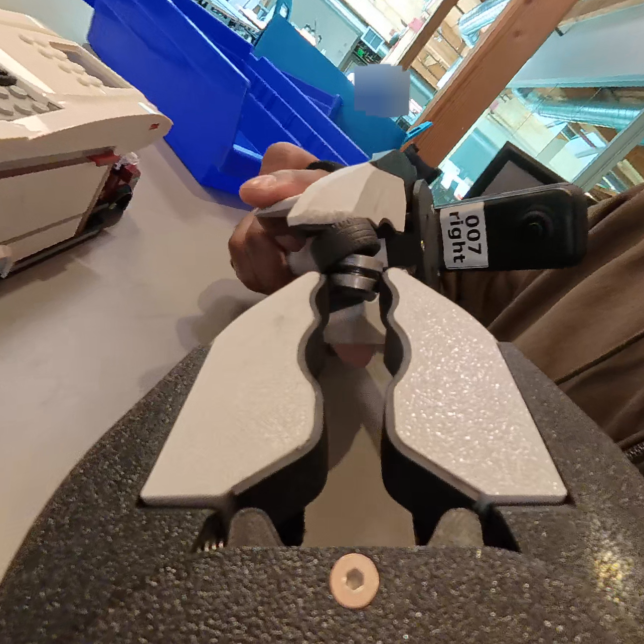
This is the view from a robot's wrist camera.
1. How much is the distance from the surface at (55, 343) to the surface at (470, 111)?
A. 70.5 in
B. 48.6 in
A
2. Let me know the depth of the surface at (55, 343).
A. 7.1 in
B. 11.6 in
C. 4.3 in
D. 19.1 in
A
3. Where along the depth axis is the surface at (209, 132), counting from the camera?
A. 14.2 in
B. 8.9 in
A
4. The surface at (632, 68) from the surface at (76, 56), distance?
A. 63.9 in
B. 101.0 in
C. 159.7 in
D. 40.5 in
C
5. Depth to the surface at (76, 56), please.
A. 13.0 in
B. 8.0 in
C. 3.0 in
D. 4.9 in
B
